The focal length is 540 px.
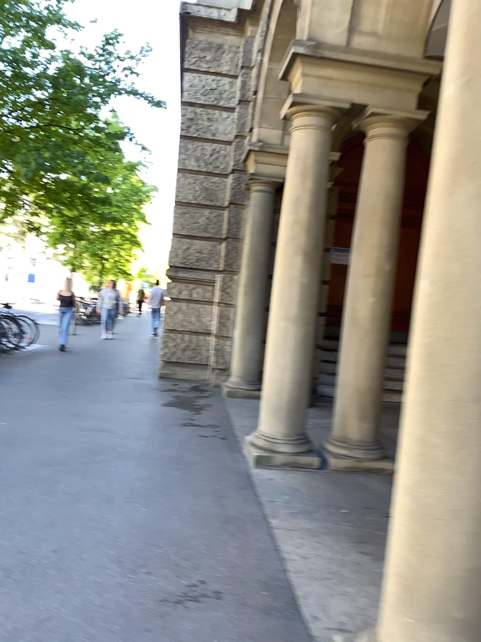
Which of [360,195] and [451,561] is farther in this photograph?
[360,195]

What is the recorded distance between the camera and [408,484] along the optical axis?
179 cm

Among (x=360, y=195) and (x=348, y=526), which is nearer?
(x=348, y=526)

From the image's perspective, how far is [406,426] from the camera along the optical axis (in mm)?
1830

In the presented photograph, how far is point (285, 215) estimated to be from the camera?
15.1 feet

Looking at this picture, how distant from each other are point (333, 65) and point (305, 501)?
3.51m

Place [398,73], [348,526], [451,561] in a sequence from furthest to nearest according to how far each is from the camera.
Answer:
[398,73] → [348,526] → [451,561]

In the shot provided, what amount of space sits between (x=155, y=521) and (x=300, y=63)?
374 cm

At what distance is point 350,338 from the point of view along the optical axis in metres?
4.75

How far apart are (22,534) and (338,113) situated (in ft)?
13.3

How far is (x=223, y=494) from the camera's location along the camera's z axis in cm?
384

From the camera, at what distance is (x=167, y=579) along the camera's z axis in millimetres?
2689

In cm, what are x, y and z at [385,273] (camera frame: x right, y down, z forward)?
(127, -40, 472)

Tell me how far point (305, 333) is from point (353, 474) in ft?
4.04

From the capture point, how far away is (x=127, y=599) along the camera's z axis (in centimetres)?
250

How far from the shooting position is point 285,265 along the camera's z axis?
4.61 m

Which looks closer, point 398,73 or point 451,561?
point 451,561

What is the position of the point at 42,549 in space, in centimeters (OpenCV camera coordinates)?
(-108, 124, 290)

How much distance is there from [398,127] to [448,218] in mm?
3355

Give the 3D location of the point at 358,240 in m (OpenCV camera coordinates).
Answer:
(1.02, -0.68, 4.68)

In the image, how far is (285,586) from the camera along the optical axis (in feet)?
8.81

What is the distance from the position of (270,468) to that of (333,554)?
1.43 metres

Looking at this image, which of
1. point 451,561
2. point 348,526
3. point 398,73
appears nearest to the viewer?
point 451,561
